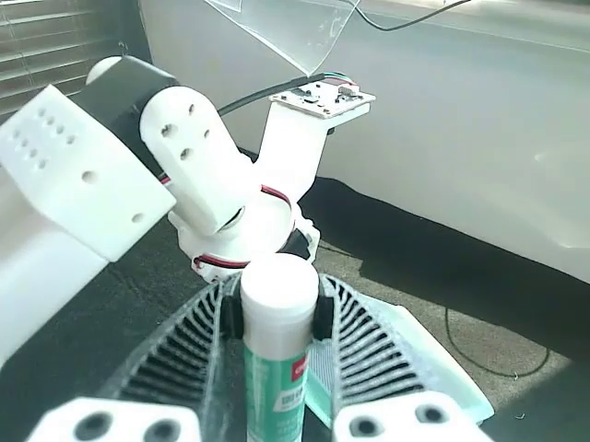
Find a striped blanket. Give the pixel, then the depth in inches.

The camera can't see the striped blanket from here.

Distance of the white wall at [480, 121] from the lens?

17.5 in

Camera-to-pixel [187, 390] range?

3.4 in

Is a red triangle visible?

no

If I drew a straight line from pixel [563, 150] to pixel [412, 60], how long would it be?

6.9 in

At which pixel can you see a glue stick, and how far away, in inches?

[276, 300], 4.4 in

